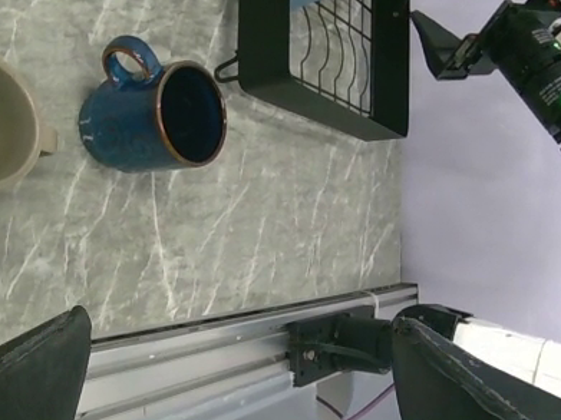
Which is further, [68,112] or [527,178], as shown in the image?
[527,178]

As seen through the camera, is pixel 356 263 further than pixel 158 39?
Yes

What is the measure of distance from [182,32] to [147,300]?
0.708 ft

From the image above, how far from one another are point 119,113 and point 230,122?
0.177 m

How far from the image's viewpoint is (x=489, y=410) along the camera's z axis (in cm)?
8.4

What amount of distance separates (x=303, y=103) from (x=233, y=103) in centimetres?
6.3

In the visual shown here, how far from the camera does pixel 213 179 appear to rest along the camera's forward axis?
486 millimetres

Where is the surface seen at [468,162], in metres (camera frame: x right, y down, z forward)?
(0.287, -0.071, 0.877)

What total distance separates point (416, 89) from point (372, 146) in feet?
0.674

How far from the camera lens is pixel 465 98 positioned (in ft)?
2.902

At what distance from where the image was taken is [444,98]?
0.902m

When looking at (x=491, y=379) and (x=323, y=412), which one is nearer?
(x=491, y=379)

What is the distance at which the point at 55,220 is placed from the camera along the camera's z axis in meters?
0.353

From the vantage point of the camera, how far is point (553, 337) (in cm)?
80.3

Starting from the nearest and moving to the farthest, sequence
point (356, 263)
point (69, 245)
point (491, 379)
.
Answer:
point (491, 379), point (69, 245), point (356, 263)

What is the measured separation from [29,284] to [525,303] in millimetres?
716

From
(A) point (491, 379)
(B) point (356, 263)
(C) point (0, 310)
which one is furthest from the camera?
(B) point (356, 263)

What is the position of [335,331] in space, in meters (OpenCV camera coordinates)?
(0.062, 0.138, 0.630)

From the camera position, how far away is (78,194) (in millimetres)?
369

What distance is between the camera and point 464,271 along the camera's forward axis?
0.874m

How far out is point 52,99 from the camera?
13.98 inches

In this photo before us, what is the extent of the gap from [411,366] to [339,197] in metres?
0.566

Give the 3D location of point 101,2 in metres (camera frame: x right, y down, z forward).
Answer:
(-0.123, -0.142, 0.391)
